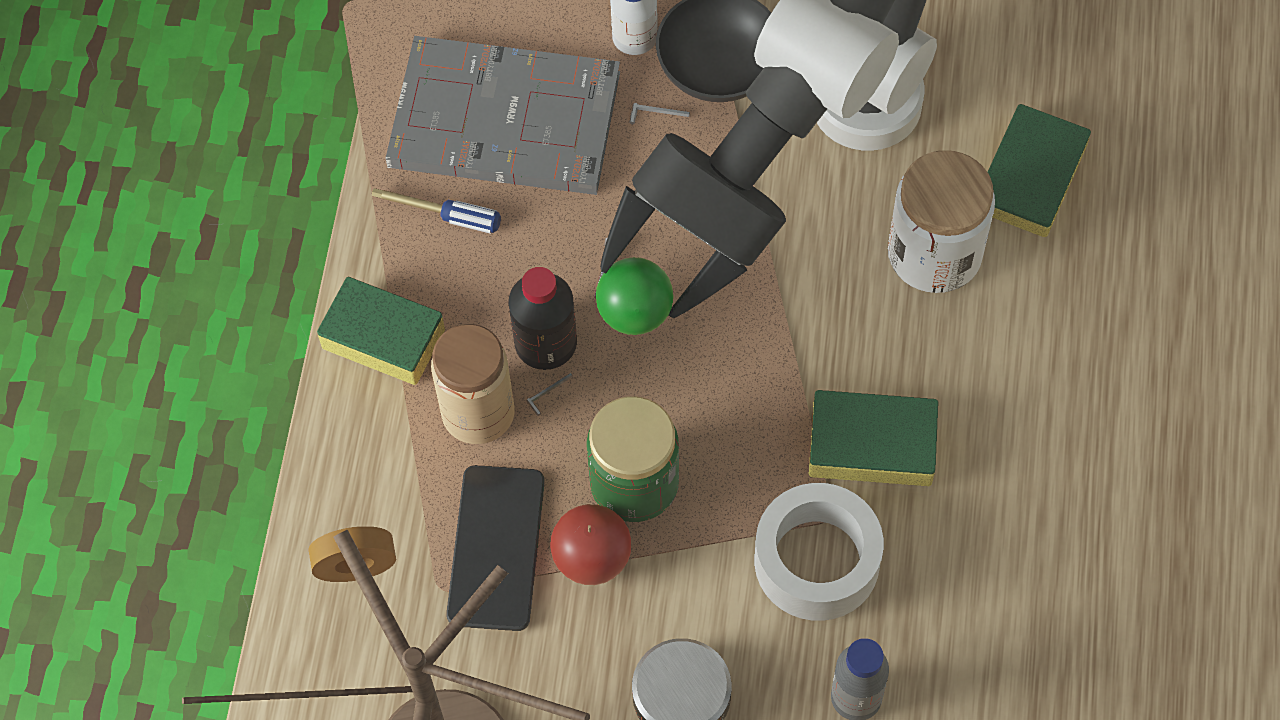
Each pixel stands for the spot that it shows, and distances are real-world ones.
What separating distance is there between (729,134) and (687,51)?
360mm

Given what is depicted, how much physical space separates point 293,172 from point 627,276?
4.424ft

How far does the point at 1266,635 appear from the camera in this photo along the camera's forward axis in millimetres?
2100

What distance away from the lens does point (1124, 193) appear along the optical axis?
2292 millimetres

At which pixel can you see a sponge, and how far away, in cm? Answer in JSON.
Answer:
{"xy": [873, 438], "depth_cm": 214.6}

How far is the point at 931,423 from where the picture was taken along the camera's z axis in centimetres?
215.1

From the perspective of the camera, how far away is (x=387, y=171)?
2.312 m

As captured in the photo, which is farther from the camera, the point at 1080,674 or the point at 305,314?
the point at 305,314

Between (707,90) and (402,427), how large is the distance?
0.452m

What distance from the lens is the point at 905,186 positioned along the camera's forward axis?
7.079 feet

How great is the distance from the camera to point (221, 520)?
307.9 cm

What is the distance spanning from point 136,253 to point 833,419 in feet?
4.591

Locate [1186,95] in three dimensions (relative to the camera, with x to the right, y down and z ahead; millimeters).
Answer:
(530, -257, 2338)

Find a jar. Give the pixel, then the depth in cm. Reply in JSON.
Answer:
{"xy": [941, 221], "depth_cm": 214.2}

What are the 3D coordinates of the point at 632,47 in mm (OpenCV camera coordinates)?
(-7, -305, 2352)

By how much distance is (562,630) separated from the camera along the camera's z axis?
2113mm

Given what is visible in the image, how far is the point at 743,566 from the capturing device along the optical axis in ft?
7.007

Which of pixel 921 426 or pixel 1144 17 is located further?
pixel 1144 17

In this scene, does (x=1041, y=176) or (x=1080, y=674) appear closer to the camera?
(x=1080, y=674)
